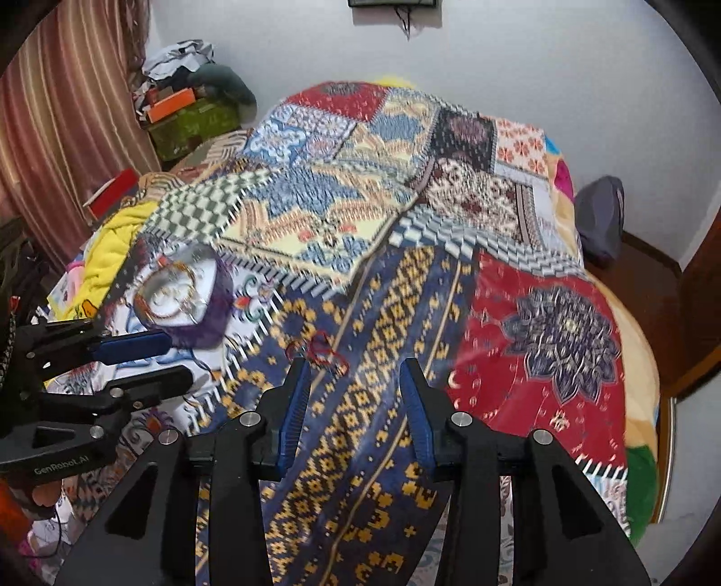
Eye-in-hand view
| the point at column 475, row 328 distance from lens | 7.8 in |
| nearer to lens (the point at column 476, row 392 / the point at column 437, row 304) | the point at column 476, row 392 |
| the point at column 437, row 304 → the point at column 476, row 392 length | 3.0 in |
